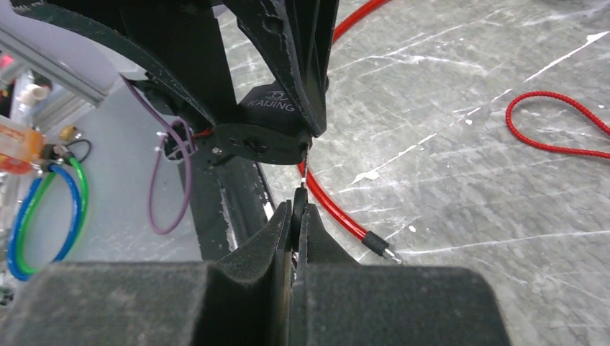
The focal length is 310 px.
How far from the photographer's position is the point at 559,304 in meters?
0.266

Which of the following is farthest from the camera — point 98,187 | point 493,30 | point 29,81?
point 29,81

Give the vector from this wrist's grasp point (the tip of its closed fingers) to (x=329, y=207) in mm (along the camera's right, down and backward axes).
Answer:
(28, 25, -224)

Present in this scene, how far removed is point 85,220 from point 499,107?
670 millimetres

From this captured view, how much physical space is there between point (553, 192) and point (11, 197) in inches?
38.86

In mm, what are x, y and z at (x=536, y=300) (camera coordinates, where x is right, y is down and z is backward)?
(200, 114, -273)

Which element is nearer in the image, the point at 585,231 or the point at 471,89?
the point at 585,231

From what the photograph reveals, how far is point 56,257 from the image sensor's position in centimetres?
51.5

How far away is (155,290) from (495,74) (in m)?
0.437

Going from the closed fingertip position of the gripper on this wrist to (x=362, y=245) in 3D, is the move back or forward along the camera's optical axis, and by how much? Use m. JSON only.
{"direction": "forward", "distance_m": 0.202}

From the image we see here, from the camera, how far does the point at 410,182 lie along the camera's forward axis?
360mm

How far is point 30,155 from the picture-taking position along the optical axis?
66.7 centimetres

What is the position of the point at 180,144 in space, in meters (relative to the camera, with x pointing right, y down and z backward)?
(-0.218, -0.045, -0.519)

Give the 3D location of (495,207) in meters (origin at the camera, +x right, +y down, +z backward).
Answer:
(0.188, 0.037, -0.315)

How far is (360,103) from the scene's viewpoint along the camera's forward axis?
0.432 metres

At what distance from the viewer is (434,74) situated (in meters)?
0.405

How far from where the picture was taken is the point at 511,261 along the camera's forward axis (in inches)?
11.49

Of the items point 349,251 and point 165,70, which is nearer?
point 165,70

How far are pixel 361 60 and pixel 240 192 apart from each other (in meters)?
0.263

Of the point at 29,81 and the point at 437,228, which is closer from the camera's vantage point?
the point at 437,228

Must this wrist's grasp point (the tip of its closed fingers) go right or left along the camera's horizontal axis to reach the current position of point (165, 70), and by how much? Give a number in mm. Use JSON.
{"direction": "left", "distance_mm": 68}

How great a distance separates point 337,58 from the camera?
19.03 inches

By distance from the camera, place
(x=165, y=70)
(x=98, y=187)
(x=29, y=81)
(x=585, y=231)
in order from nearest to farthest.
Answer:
(x=165, y=70) < (x=585, y=231) < (x=98, y=187) < (x=29, y=81)

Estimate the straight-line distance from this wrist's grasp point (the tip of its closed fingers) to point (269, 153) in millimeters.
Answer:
50

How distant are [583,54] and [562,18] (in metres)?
0.059

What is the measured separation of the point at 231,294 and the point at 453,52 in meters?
0.451

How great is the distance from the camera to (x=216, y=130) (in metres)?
0.189
